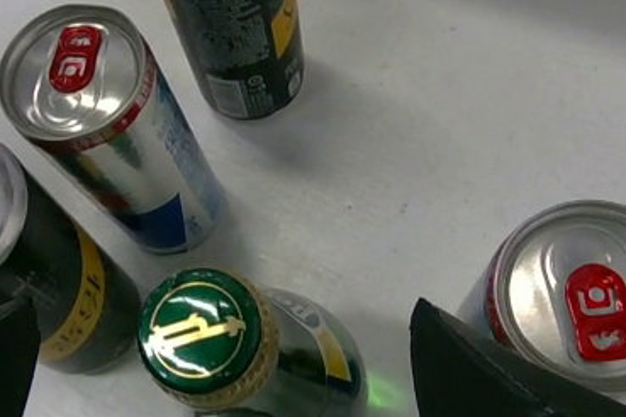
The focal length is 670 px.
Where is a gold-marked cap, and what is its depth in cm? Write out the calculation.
Location: (206, 336)
Endpoints: (158, 287), (258, 388)
Size in pixels = √((258 - 158)² + (388 - 287)²) = 142 px
True size ≈ 2.8 cm
Depth = focal length × true size / size in pixels = 670 × 2.8 / 142 = 13.2 cm
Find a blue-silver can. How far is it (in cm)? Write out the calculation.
Location: (82, 85)
Endpoints: (70, 177), (165, 83)
Size in pixels = √((165 - 70)² + (177 - 83)²) = 134 px
True size ≈ 4.6 cm
Depth = focal length × true size / size in pixels = 670 × 4.6 / 134 = 23.0 cm
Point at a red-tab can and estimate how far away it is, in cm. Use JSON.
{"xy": [591, 289], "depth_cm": 16.9}
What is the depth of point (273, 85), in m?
0.32
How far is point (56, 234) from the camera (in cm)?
21.9
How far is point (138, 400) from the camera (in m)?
0.32
